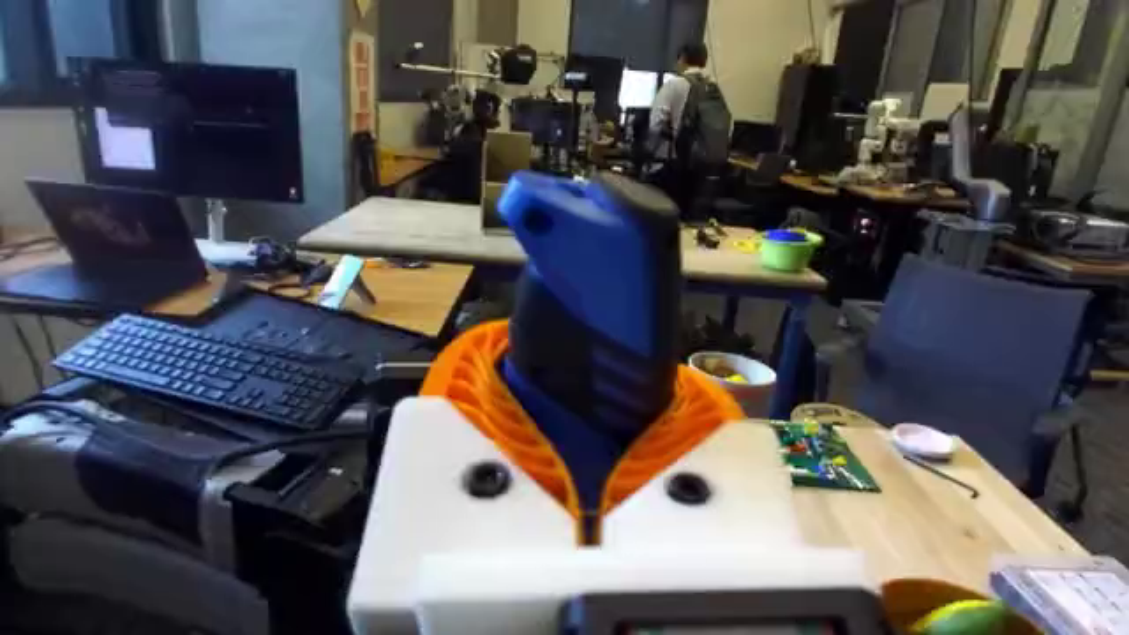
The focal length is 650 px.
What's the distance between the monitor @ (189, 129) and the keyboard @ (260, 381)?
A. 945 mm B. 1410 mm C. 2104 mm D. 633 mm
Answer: A.
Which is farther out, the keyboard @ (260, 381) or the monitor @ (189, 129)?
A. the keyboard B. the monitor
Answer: B.
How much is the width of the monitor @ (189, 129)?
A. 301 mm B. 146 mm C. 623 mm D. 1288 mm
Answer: A.
